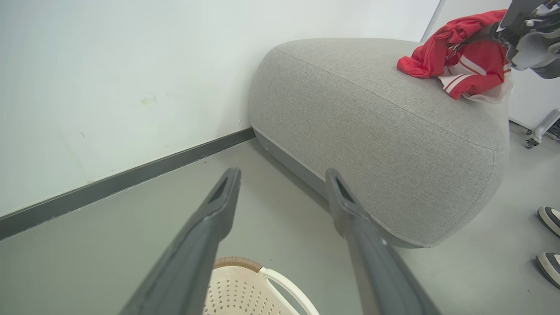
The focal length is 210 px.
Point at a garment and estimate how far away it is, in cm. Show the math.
Pixel: (471, 67)
Edge pixels: (450, 21), (457, 98)
Size in pixels = sqrt((457 - 450)^2 + (98 - 21)^2) = 77 px
Real size: about 13.2 cm
Distance from the camera = focal length * real size / size in pixels = 210 * 13.2 / 77 = 36.0 cm
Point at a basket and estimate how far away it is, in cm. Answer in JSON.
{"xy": [242, 293], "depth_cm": 32.2}
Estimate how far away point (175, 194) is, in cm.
51.8
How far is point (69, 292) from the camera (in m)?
0.335
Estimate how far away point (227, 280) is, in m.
0.300
